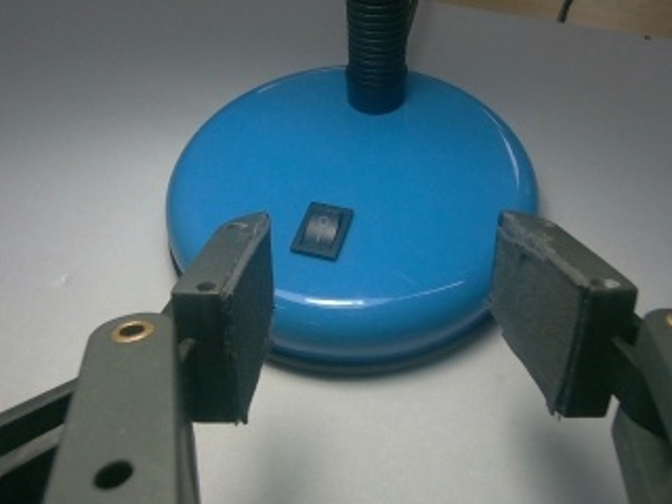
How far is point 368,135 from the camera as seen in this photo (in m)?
0.179

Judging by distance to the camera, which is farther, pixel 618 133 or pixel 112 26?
pixel 112 26

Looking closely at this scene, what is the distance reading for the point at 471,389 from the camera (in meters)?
0.146

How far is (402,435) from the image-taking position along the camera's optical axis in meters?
0.138

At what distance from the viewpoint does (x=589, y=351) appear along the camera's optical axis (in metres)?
0.075

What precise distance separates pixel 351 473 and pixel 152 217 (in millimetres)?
130

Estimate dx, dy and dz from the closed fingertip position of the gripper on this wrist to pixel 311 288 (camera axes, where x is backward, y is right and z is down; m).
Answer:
(-0.028, -0.020, 0.005)

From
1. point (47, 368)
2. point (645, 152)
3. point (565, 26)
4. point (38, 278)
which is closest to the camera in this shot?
point (47, 368)

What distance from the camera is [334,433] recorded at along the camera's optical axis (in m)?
0.140

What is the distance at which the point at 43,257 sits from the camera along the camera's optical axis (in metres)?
0.185

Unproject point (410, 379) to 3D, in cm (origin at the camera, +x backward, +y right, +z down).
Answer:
(-14.9, 2.5, 4.2)

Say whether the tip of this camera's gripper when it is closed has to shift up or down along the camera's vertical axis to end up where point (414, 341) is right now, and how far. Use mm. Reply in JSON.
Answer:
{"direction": "down", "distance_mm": 21}

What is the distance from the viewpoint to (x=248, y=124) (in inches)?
7.29

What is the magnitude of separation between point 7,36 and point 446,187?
0.973ft

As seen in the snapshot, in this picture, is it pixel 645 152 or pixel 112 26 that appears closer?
pixel 645 152

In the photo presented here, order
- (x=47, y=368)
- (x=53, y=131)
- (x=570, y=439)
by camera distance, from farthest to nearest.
(x=53, y=131) → (x=47, y=368) → (x=570, y=439)

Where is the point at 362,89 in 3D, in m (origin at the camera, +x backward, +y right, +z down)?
(-0.181, 0.011, -0.065)

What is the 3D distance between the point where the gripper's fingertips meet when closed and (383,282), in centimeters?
2.9

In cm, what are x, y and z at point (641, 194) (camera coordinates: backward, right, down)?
(-19.0, 13.1, -2.5)

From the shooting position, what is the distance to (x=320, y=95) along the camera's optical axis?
194mm

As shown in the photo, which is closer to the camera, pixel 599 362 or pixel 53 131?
pixel 599 362

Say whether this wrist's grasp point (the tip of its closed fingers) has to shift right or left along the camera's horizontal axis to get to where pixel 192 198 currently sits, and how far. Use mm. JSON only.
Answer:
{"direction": "left", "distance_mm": 64}

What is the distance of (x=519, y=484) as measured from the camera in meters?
0.129

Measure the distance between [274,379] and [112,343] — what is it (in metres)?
0.090

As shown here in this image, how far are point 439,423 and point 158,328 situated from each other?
10.1 centimetres

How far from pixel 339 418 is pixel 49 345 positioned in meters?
0.105

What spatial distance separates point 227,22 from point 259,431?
0.252 meters
